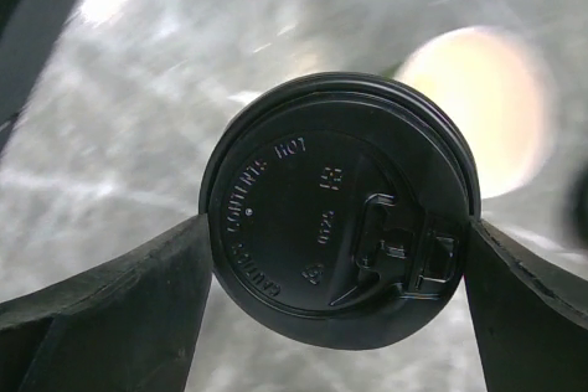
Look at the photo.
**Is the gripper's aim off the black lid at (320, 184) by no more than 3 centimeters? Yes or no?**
yes

